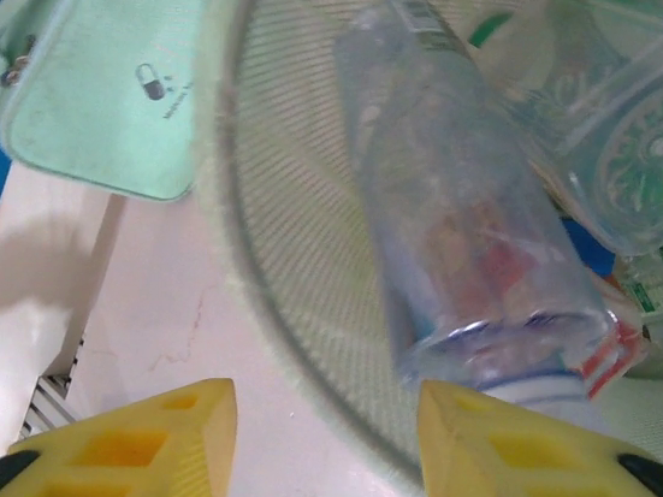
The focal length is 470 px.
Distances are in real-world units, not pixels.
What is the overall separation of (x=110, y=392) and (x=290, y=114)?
56.1cm

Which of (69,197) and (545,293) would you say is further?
(69,197)

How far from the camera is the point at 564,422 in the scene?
7.4 cm

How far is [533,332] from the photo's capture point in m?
0.109

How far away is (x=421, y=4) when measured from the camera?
183 millimetres

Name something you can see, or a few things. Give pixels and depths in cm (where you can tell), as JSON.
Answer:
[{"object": "blurred clear bottle", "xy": [467, 222]}, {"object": "case", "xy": [107, 65], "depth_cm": 41.5}]

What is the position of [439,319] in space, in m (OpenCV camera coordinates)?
(0.025, 0.016, 0.110)

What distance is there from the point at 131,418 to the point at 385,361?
91 millimetres

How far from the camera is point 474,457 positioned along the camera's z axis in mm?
65

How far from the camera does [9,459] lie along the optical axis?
0.202ft

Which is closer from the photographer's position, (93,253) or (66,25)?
(66,25)

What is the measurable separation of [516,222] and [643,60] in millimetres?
67

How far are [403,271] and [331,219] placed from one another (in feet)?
0.242

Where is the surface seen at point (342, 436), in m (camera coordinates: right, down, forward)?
(0.003, 0.049, 0.125)

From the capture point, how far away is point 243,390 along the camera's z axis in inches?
19.67

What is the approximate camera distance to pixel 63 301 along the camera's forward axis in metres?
0.699

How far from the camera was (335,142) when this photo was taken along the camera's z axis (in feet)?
0.685

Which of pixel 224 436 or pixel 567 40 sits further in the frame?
pixel 567 40
